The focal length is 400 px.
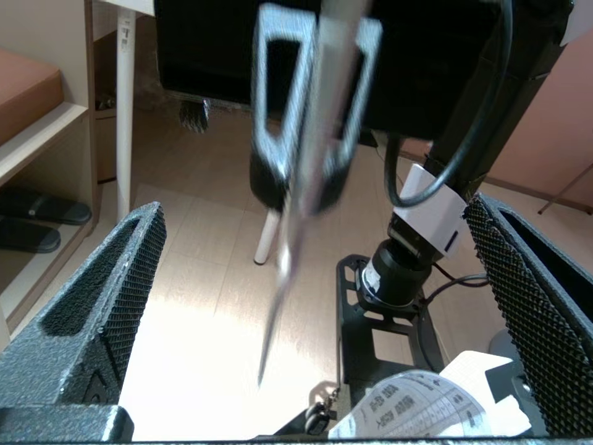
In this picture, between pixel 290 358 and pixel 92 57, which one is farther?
pixel 290 358

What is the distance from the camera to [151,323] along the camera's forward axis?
1070 millimetres

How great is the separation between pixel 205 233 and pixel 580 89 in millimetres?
1856

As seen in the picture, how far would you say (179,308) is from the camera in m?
1.129

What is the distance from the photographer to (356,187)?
6.335 ft

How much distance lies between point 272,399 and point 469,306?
0.868 metres

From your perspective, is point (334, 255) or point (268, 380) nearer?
point (268, 380)

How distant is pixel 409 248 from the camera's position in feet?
1.681

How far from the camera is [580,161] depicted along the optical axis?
2133 millimetres

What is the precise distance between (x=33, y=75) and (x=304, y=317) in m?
0.953

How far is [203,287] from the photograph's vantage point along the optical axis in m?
1.211

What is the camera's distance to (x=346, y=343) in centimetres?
49.6

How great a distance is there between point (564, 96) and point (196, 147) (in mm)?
1743

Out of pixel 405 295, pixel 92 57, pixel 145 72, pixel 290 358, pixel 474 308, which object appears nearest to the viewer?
pixel 405 295

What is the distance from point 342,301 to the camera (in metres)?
0.544

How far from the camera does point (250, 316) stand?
3.893 feet

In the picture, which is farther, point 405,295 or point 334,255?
point 334,255

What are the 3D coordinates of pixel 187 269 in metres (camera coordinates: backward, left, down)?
(-1.245, 0.342, 0.149)

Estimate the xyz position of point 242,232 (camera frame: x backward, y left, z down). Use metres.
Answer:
(-1.449, 0.197, 0.036)

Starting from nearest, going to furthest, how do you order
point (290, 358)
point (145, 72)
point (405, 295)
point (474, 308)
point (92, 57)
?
point (405, 295)
point (92, 57)
point (290, 358)
point (474, 308)
point (145, 72)

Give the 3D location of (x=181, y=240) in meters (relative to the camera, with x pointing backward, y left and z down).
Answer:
(-1.326, 0.383, 0.060)

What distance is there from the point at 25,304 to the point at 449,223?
100.0 cm

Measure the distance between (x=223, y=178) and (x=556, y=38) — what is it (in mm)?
1414
